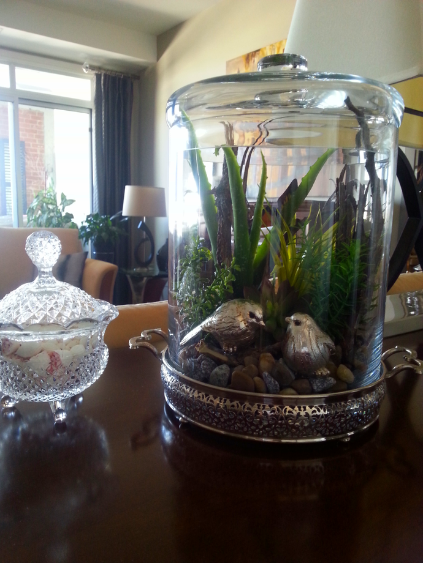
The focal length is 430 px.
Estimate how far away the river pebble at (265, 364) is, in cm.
44.8
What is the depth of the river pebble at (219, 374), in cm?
45.5
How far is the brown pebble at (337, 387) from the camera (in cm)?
45.3
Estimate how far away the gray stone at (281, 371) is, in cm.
44.0
